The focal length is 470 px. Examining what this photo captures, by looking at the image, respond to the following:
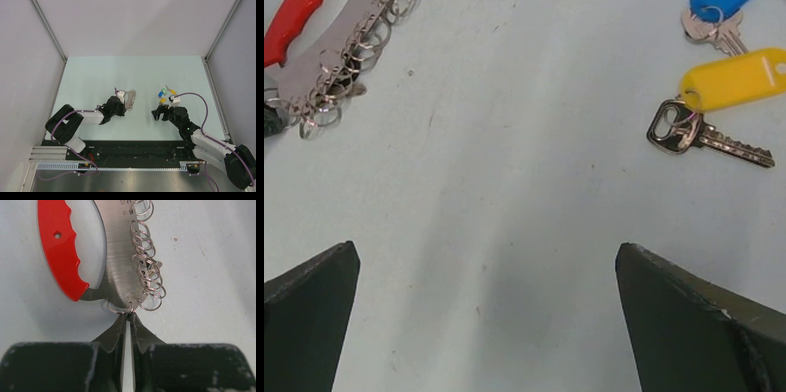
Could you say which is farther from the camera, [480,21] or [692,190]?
[480,21]

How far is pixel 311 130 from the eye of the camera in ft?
0.936

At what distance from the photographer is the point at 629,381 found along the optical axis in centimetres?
19.7

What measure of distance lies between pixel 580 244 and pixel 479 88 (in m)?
0.104

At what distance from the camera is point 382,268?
24.4 cm

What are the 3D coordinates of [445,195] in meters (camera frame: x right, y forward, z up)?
(-0.042, 0.245, 0.000)

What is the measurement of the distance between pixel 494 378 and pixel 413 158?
12.4 centimetres

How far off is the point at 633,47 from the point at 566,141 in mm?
58

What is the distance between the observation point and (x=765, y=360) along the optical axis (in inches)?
2.86

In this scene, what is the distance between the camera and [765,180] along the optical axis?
0.203 meters

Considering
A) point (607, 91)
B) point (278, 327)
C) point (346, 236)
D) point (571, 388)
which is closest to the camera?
point (278, 327)

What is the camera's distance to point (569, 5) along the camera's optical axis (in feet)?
0.835

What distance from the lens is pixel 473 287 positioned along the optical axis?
227 millimetres

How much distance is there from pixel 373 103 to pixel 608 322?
0.184 meters

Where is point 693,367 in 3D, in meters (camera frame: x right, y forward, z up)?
(0.035, 0.097, -0.035)

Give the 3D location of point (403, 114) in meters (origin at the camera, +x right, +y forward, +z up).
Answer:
(-0.071, 0.267, 0.047)

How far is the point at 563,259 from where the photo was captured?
21.8 centimetres

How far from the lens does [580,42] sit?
9.70 inches

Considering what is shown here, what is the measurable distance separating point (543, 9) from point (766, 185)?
146 millimetres

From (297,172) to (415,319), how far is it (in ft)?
0.411

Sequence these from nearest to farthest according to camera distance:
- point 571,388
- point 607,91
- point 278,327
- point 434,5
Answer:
point 278,327 < point 571,388 < point 607,91 < point 434,5

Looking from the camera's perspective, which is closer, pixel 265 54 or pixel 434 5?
pixel 434 5
